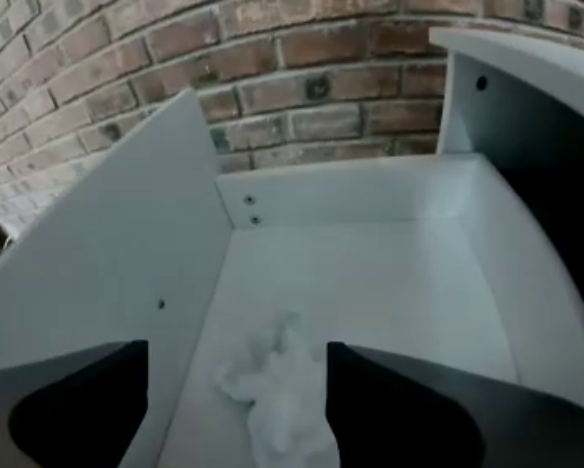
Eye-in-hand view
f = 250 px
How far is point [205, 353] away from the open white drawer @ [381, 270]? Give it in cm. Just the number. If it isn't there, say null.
19.8

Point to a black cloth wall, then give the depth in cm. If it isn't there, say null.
null

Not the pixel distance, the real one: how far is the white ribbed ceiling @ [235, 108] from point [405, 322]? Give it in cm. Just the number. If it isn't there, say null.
null

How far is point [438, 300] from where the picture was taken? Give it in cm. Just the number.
23.5

